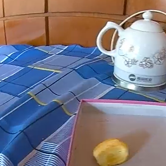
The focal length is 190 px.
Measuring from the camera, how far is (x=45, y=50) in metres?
0.797

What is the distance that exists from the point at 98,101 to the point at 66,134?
0.304 feet

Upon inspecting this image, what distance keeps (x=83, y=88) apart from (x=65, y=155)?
216 millimetres

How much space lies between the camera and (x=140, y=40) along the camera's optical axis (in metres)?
0.424

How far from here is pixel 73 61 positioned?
0.657m

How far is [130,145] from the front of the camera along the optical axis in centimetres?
27.8

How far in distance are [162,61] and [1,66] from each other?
0.558 metres

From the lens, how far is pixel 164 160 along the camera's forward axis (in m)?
0.245

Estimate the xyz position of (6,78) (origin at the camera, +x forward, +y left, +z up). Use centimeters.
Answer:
(57.2, 24.3, 2.8)

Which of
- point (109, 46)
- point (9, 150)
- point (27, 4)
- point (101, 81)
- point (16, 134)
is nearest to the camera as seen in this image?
point (9, 150)

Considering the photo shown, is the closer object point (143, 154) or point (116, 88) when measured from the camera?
point (143, 154)

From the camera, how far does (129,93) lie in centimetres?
44.1

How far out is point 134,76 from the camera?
449mm

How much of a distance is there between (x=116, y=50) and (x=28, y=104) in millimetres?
252

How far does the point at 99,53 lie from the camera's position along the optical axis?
71.9 centimetres

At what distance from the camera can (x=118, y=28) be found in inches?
18.54

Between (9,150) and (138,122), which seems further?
(138,122)

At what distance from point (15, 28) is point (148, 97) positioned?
34.36 inches

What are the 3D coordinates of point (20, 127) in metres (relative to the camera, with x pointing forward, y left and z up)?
(0.303, 0.107, -0.071)

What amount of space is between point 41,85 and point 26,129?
6.88 inches

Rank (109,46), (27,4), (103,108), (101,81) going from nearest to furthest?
(103,108), (101,81), (109,46), (27,4)

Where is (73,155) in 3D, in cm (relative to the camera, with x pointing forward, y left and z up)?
(24.9, 1.4, -10.0)

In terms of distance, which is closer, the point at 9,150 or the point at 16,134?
the point at 9,150
